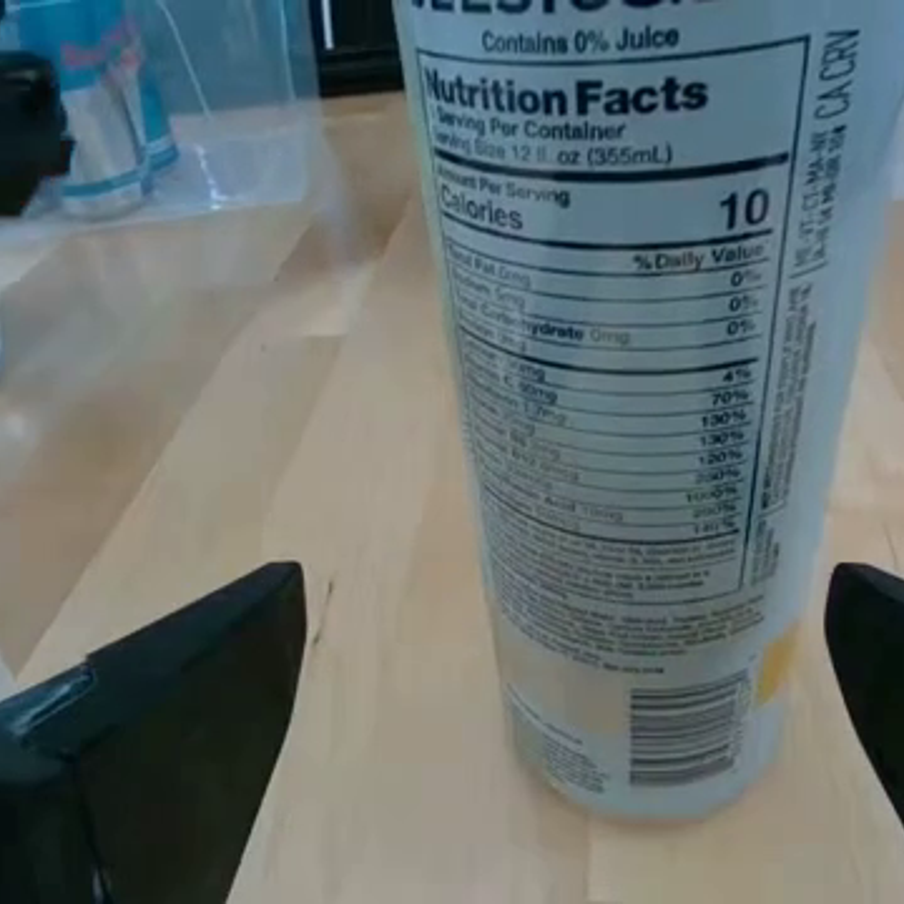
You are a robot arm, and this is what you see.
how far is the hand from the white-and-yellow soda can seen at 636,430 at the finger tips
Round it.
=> 0.03 m.
